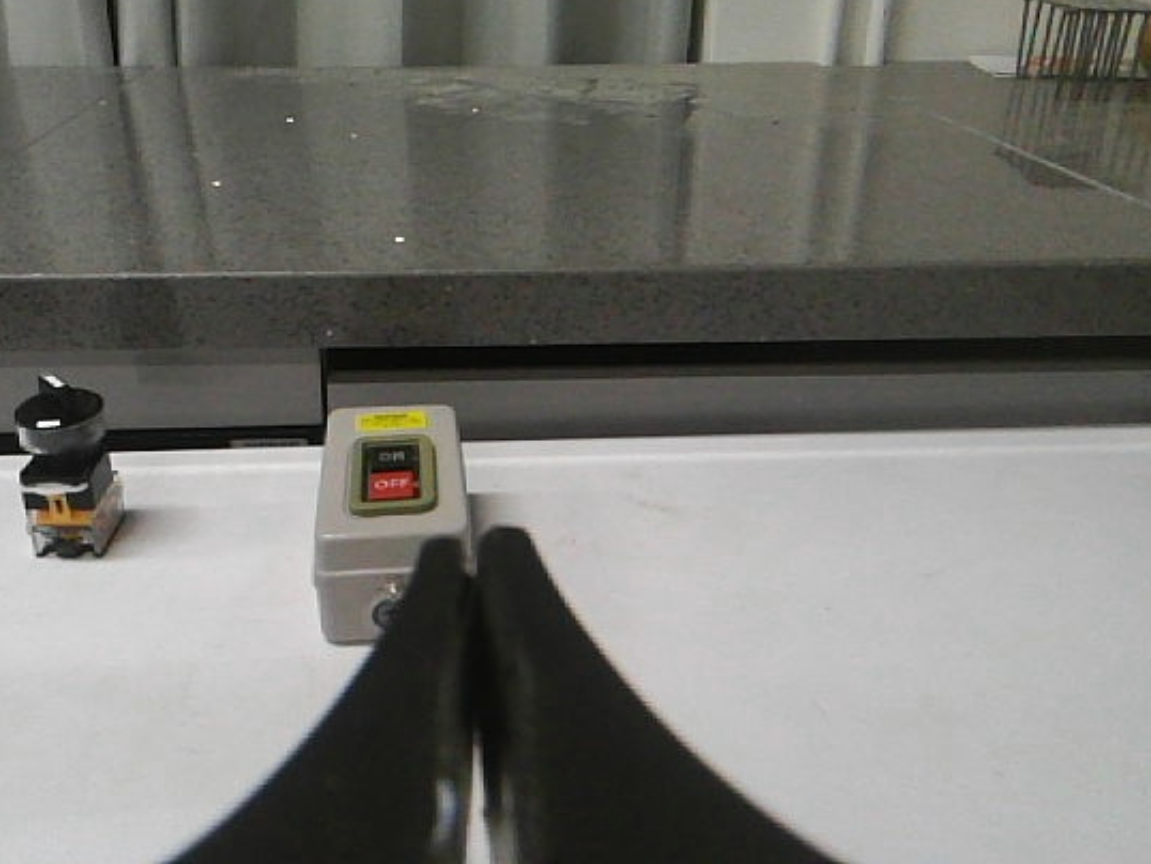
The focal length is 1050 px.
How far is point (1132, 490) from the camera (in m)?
0.508
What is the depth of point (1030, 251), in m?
0.534
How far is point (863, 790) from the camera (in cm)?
33.7
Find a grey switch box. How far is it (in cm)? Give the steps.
Location: (394, 495)
Opposite edges: (317, 523), (469, 523)
Apparent size = 469 - 317 = 152 px
True size ≈ 5.6 cm
Depth = focal length * true size / apparent size = 1050 * 5.6 / 152 = 38.7 cm
